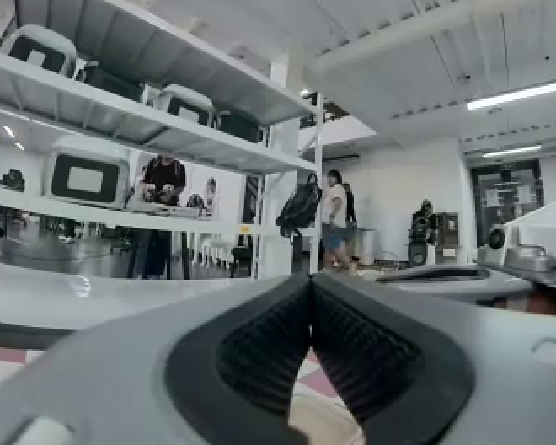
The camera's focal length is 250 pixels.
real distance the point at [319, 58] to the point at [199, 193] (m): 3.92
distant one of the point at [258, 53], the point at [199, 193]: point at [199, 193]
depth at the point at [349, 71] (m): 2.83
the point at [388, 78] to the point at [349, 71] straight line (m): 0.57
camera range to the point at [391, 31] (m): 1.88
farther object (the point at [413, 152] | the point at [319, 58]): point at [413, 152]
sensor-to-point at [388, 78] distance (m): 2.85
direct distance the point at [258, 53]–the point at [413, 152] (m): 4.24
